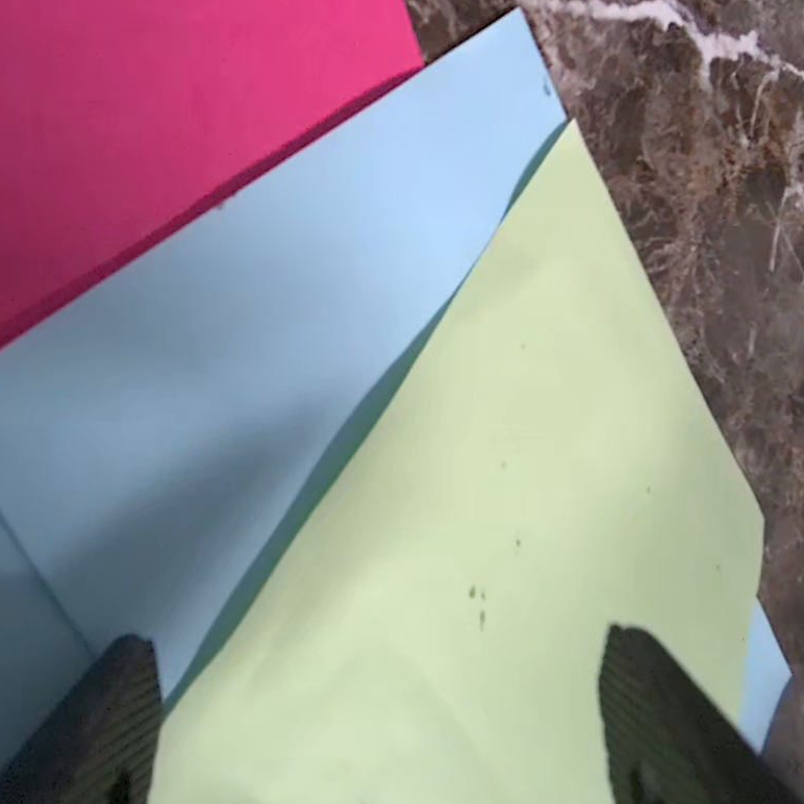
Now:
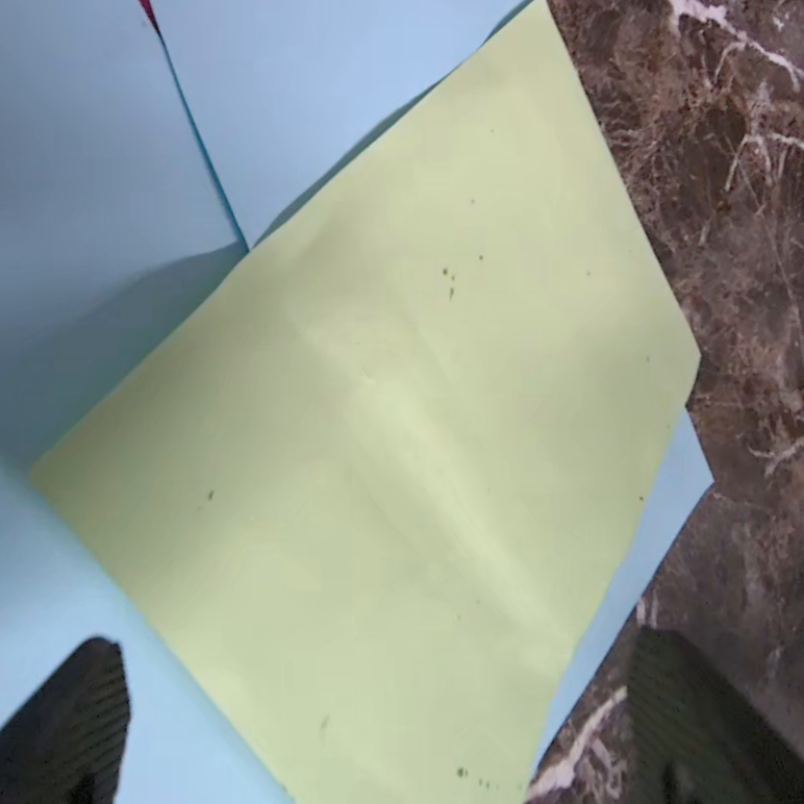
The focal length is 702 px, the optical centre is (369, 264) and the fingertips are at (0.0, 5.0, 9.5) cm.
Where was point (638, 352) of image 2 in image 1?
[709, 560]
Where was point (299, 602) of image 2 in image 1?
out of view
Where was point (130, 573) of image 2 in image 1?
out of view
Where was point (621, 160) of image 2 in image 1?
[661, 293]
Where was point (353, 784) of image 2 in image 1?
out of view
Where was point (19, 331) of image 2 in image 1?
out of view
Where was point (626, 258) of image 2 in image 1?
[687, 447]
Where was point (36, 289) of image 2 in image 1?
out of view
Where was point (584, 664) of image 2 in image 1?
out of view
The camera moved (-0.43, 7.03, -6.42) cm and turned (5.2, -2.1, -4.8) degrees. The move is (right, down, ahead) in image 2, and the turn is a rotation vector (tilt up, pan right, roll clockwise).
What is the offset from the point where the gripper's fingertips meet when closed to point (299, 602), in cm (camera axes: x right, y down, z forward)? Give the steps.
In image 1: out of view, so can't triangulate
Estimated depth ≈ 15.4 cm
Right of the camera ≈ -1.5 cm
Down from the camera ≈ 7.0 cm
From the fingertips = (right, down, depth) - fingertips = (-1.5, 7.0, 15.4) - (0.0, 5.0, 9.5) = (-1.5, 2.0, 5.9) cm
Between the fingers? no
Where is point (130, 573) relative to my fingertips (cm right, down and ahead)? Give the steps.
In image 1: out of view, so can't triangulate
Estimated depth ≈ 13.2 cm
Right of the camera ≈ -4.5 cm
Down from the camera ≈ 5.5 cm
From the fingertips = (right, down, depth) - fingertips = (-4.5, 5.5, 13.2) - (0.0, 5.0, 9.5) = (-4.5, 0.5, 3.7) cm
Between the fingers? no
